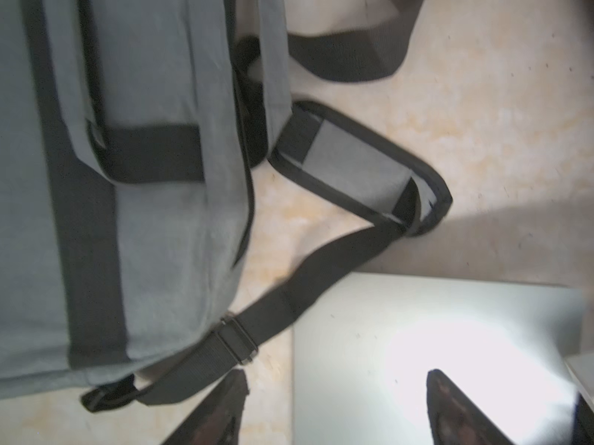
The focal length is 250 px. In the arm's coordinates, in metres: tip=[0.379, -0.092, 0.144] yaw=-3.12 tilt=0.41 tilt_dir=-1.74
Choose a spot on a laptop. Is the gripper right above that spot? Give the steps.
Laptop: pixel (387, 309)
Where the gripper would land: (314, 287)
Offset right in the picture ≈ 0.066 m
Offset up in the picture ≈ -0.021 m
Picture right, in the arm's axes = (cos(yaw), sin(yaw)) = (cos(-3.12), sin(-3.12)) = (-1.000, -0.022)
Picture up, in the arm's axes = (-sin(yaw), cos(yaw)) = (0.022, -1.000)
Move = offset right · picture right + offset up · picture up = 0.066 · (-1.000, -0.022) + (-0.021) · (0.022, -1.000) = (-0.066, 0.020) m
New position = tip + move = (0.379, -0.092) + (-0.066, 0.020) = (0.313, -0.072) m
Length of the move = √((-0.066)² + 0.020²) = 0.069 m
Lined up (within 0.02 m)? 0.069 ≥ 0.02, so no
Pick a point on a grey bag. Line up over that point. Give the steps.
Grey bag: pixel (155, 232)
Where the gripper would land: (314, 287)
Offset right in the picture ≈ -0.101 m
Offset up in the picture ≈ 0.047 m
Picture right, in the arm's axes = (cos(yaw), sin(yaw)) = (cos(-3.12), sin(-3.12)) = (-1.000, -0.022)
Picture up, in the arm's axes = (-sin(yaw), cos(yaw)) = (0.022, -1.000)
Move = offset right · picture right + offset up · picture up = -0.101 · (-1.000, -0.022) + 0.047 · (0.022, -1.000) = (0.102, -0.045) m
New position = tip + move = (0.379, -0.092) + (0.102, -0.045) = (0.481, -0.137) m
Length of the move = √(0.102² + (-0.045)²) = 0.111 m
Already lined up (within 0.02 m)? 0.111 ≥ 0.02, so no
